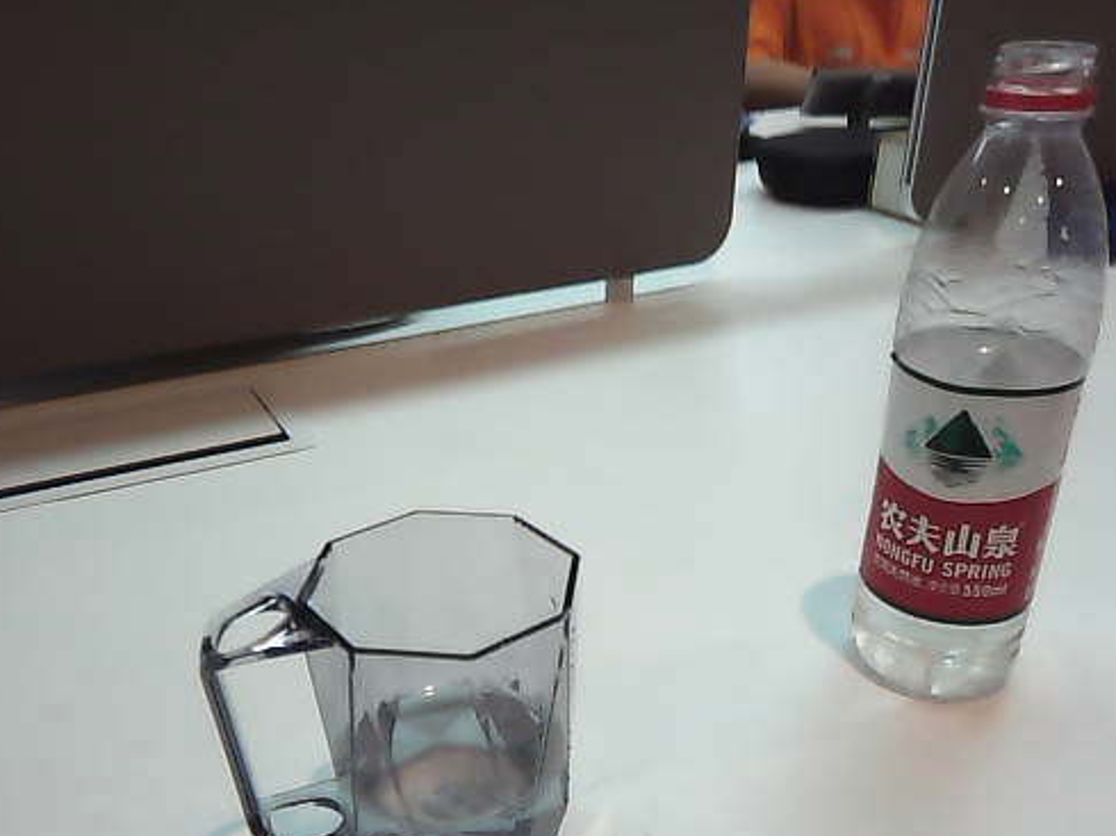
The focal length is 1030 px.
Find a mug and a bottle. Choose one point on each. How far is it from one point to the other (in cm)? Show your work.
Mug: at (429, 620), depth ≈ 33.7 cm
Bottle: at (996, 333), depth ≈ 33.4 cm
Gap across the image ≈ 20.5 cm
Depth gap = 33.7 - 33.4 = 0.3 cm
Total distance = √(gap across the image² + depth gap²) = √(20.5² + 0.3²) = 20.5 cm
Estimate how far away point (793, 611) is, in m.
0.457
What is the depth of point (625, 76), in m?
0.747
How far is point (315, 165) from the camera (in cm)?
67.3
